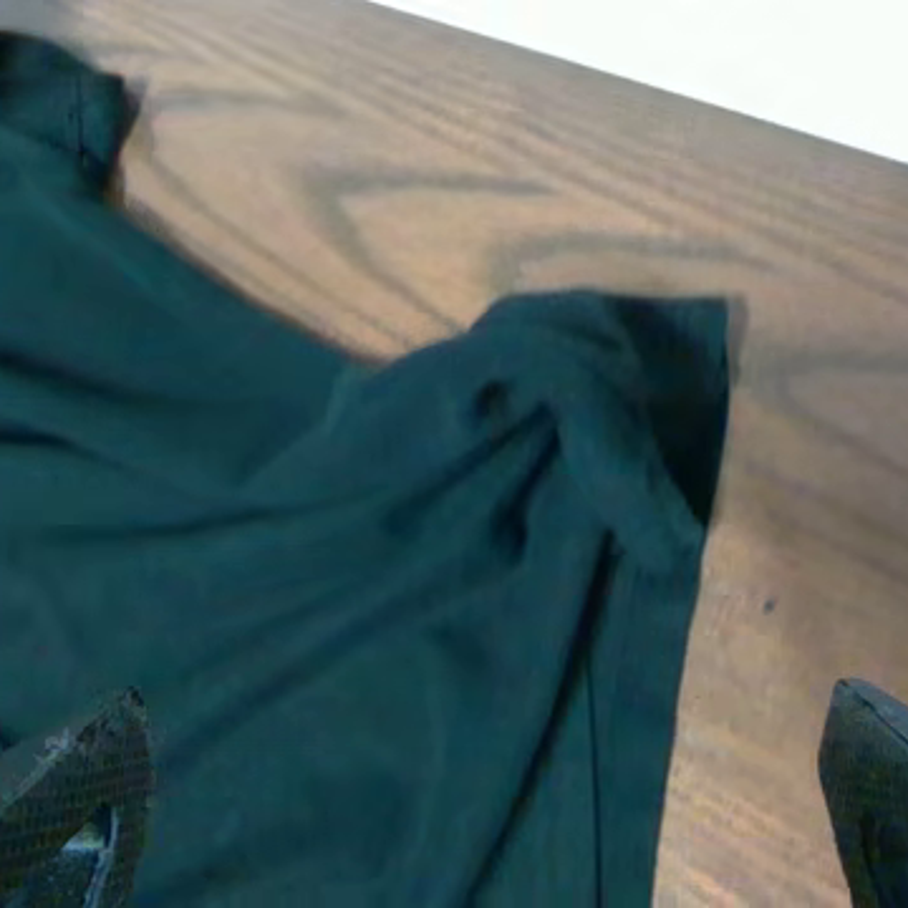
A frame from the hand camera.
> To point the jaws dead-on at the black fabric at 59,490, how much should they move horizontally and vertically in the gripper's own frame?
left by 6.6 inches; down by 3.0 inches
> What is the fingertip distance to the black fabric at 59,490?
roughly 11.1 inches
